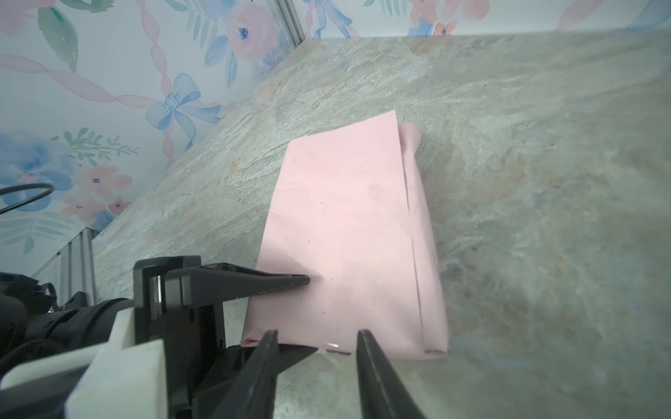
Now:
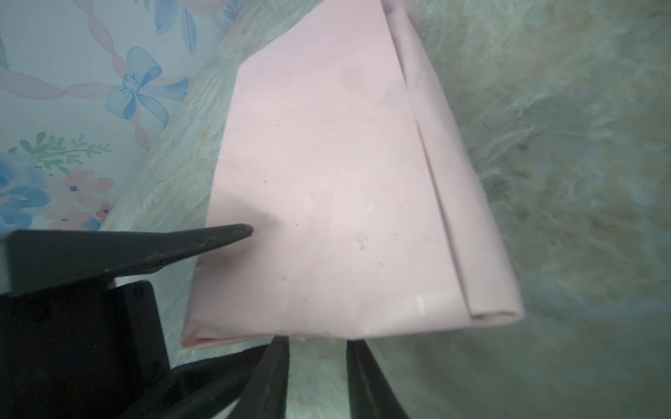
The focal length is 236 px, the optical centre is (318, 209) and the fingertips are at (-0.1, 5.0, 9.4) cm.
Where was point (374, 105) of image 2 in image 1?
[388, 217]
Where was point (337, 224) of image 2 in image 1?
[359, 286]
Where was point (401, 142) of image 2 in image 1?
[400, 244]
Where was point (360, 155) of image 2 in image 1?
[375, 243]
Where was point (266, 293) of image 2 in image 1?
[311, 320]
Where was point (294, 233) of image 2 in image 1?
[330, 284]
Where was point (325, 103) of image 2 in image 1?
[355, 198]
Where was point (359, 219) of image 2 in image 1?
[373, 286]
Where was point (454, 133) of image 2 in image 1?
[431, 251]
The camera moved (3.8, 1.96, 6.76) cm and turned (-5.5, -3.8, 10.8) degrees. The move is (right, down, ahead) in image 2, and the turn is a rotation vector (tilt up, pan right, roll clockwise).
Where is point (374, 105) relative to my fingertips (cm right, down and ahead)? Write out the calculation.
Match in image 1: (388, 217)
Lens distortion: small, but non-square pixels can throw off triangulation
Depth by eye ≈ 10.8 cm
Right of the camera ≈ 2.6 cm
Down from the camera ≈ -4.5 cm
From the fingertips = (right, down, depth) - fingertips = (2.6, -4.5, 10.8) - (-0.1, 5.0, 9.4) = (2.7, -9.5, 1.4) cm
Would the fingertips close on that exact spot? no
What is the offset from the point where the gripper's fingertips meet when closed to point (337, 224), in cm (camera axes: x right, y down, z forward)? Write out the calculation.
Match in image 1: (359, 286)
Lens distortion: small
With the camera's turn undone = (359, 286) rotated by (5.5, 3.8, -10.8) degrees = (386, 252)
Parallax in x = 386 - 337 = 49 px
Pixels from centre = 386 - 318 = 68 px
Depth = (focal length · move right - pixels from centre · move ahead) / parallax = (236 · 3.8 - 68 · 6.76) / 49 = (896.8 - 459.68) / 49 = 437.12 / 49 = 8.9 cm
Right of the camera = (x - centre x) · depth / focal length = (337 - 318) · 8.9 / 236 = 0.7 cm
Down from the camera = (y - centre y) · depth / focal length = (224 - 209) · 8.9 / 236 = 0.6 cm
From the fingertips = (right, down, depth) - fingertips = (0.7, 0.6, 8.9) - (-0.1, 5.0, 9.4) = (0.8, -4.4, -0.5) cm
Would the fingertips close on that exact spot? no
